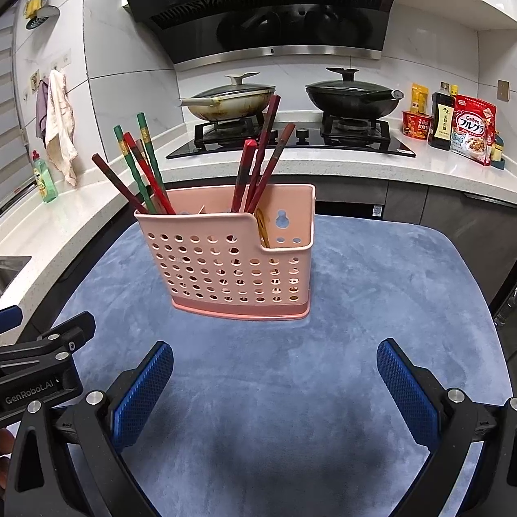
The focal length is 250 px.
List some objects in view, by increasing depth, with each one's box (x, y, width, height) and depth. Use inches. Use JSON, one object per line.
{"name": "chopstick", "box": [230, 139, 26, 73], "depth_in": 5.9}
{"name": "chopstick", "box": [92, 153, 57, 62], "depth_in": 6.9}
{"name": "chopstick", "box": [245, 94, 35, 114], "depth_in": 7.7}
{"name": "chopstick", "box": [114, 125, 43, 90], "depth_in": 8.1}
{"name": "chopstick", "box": [245, 123, 50, 90], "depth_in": 8.7}
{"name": "chopstick", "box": [137, 112, 30, 84], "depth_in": 8.9}
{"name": "pink plastic utensil holder", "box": [135, 184, 180, 136], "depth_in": 9.9}
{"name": "chopstick", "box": [123, 132, 53, 83], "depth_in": 10.2}
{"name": "black wok with lid", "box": [306, 67, 98, 53], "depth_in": 22.8}
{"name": "black wok with lid", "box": [180, 72, 96, 50], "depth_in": 25.0}
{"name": "dark soy sauce bottle", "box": [427, 85, 31, 66], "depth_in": 26.8}
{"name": "black gas stove", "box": [166, 114, 250, 45], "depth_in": 28.9}

